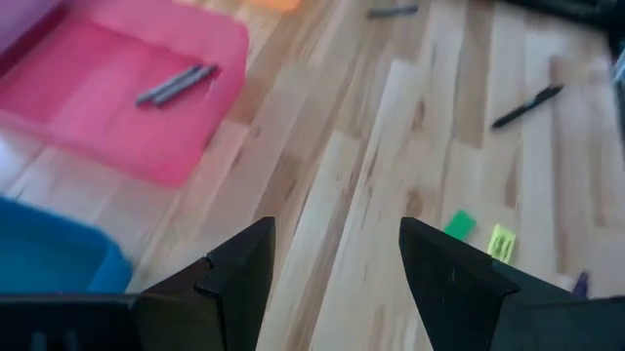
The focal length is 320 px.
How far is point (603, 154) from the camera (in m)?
0.396
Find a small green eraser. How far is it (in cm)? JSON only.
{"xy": [461, 225], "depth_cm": 33.0}
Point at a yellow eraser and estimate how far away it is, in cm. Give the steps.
Pixel: (502, 239)
Edges: (490, 239), (513, 247)
Span in the image = √((513 − 490)² + (247 − 239)²) = 24 px
True span ≈ 2.5 cm
Depth = focal length × true span / span in the image = 320 × 2.5 / 24 = 33.3 cm
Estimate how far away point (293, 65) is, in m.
0.403
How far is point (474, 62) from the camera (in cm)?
44.3
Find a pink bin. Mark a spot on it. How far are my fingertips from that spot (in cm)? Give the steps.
Where the fingertips would meet: at (344, 233), depth ≈ 11.0 cm
Pink bin: at (122, 43), depth ≈ 38.5 cm
Forward = object depth − fingertip depth = 38.5 − 11.0 = 27.5 cm
Right of the fingertips ≈ -24.6 cm
Down from the fingertips ≈ -18.5 cm
Distance = √(forward² + right² + down²) = √(27.5² + (-24.6)² + (-18.5)²) = 41.3 cm
